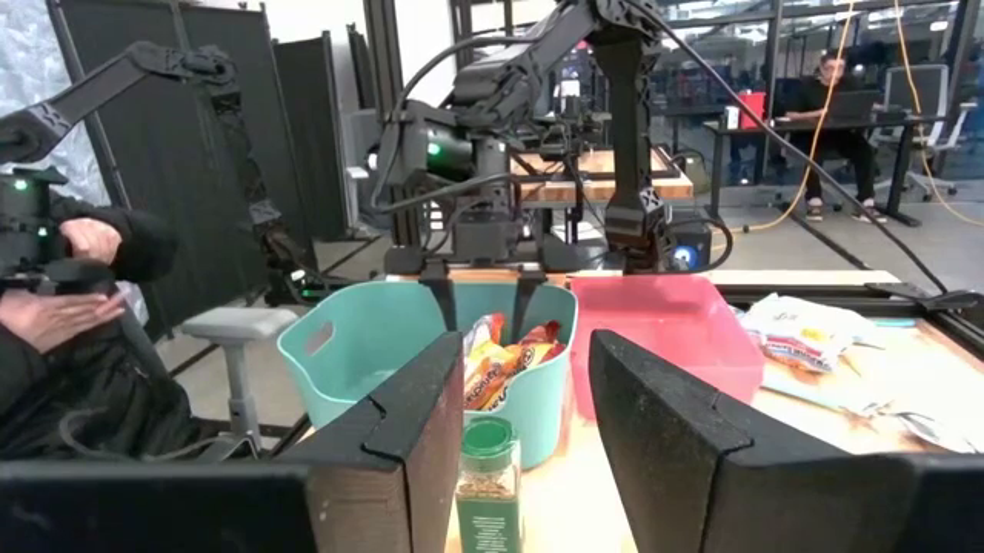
State the up/down offset of the green-lidded spice jar @ 486,492 from the gripper's pointing line in the tool frame.
Down by 191 mm
How far in the gripper's pointing direction does the green-lidded spice jar @ 486,492 lie beyond the fingertips?
Roughly 158 mm
how much to nudge the hand left or right for the green-lidded spice jar @ 486,492
Left by 12 mm
